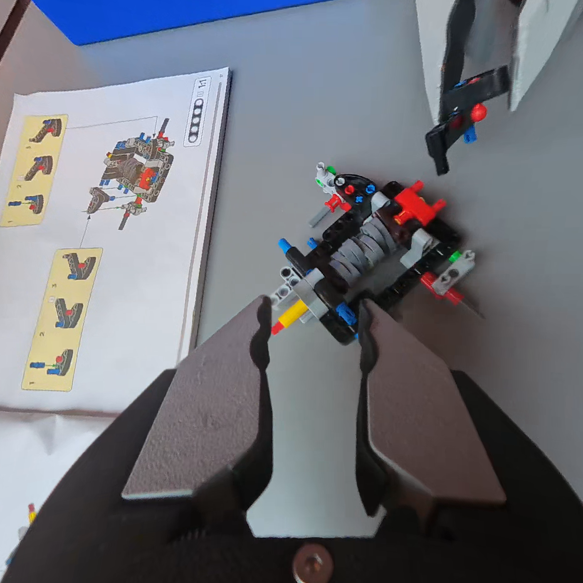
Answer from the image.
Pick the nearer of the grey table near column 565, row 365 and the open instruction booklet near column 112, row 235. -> the grey table
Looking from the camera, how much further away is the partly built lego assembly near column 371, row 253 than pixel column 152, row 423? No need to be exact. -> 0.10 m
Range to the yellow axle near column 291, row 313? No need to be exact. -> 0.18 m
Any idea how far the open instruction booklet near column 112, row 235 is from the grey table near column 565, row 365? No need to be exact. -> 0.29 m
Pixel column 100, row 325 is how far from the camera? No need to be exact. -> 0.23 m
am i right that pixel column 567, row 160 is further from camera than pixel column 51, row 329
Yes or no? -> no
